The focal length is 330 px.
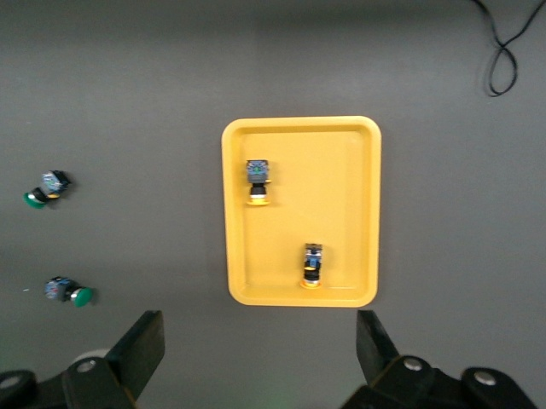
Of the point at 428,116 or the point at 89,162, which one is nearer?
the point at 428,116

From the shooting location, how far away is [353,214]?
58.8 cm

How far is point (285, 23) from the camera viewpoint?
55.0cm

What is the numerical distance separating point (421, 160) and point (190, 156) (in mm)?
408

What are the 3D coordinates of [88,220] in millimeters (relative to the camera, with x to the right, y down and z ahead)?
(-367, 28, 643)

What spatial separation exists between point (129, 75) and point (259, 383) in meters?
0.641

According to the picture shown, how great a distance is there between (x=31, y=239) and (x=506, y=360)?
94.7 cm

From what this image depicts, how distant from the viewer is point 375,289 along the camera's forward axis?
58.2cm

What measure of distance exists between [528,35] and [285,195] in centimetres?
46.2

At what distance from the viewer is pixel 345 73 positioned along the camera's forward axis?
21.77 inches

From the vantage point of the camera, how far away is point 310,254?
0.573m

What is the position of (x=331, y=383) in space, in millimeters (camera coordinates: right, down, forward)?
(110, 349, 645)

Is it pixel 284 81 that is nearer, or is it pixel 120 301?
pixel 284 81

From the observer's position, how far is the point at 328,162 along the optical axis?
0.578 meters

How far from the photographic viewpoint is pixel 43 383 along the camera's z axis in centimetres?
10.5

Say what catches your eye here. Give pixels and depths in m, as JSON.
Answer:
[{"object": "yellow tray", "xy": [341, 197], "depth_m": 0.585}]

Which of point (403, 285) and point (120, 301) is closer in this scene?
point (403, 285)

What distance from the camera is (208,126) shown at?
1.940 feet
